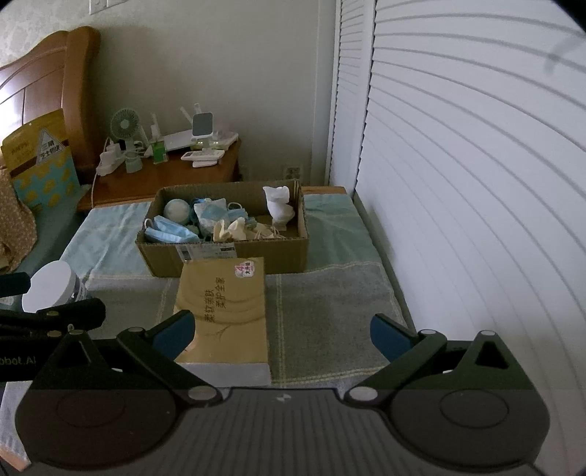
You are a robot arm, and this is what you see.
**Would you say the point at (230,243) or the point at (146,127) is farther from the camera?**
When the point at (230,243) and the point at (146,127) are compared by camera distance, the farther is the point at (146,127).

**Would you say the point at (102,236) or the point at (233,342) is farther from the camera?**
When the point at (102,236) and the point at (233,342) are compared by camera distance, the farther is the point at (102,236).

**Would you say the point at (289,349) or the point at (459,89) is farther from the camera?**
When the point at (289,349) and the point at (459,89) are compared by camera distance, the farther is the point at (289,349).

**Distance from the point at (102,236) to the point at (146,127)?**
The Euclidean distance from the point at (146,127) to the point at (102,236) measures 65.9 cm.

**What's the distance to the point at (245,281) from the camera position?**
The point at (245,281) lies at roughly 28.1 cm from the camera.

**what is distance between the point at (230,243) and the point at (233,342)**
The estimated distance from the point at (233,342) to the point at (230,243) is 13.1 cm.

